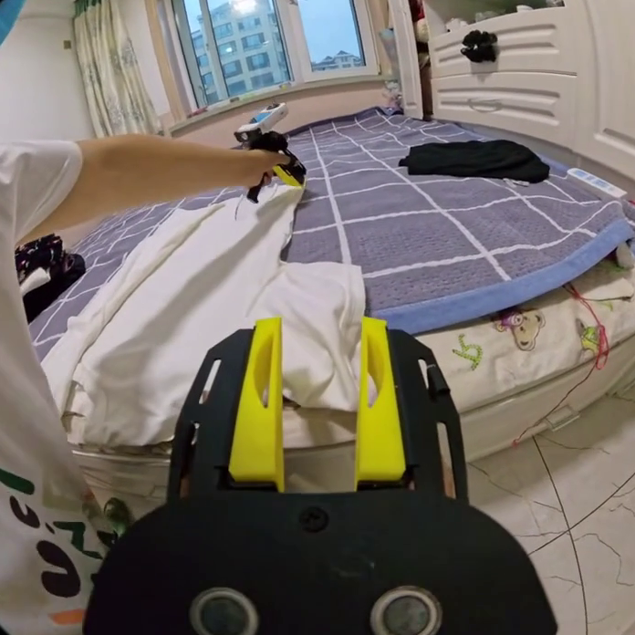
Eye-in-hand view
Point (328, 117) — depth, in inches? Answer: Measured from the camera, point (328, 117) is 83.6 inches away.
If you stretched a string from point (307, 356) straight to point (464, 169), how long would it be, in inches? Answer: The segment joining point (307, 356) and point (464, 169) has a length of 32.7 inches.
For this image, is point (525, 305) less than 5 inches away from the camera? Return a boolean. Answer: False
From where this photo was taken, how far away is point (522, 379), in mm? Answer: Looking through the camera, point (522, 379) is about 263 millimetres away.
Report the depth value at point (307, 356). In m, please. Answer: In camera coordinates, point (307, 356) has a depth of 0.296 metres.
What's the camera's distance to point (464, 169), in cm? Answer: The camera sees point (464, 169) at a depth of 68.0 centimetres.
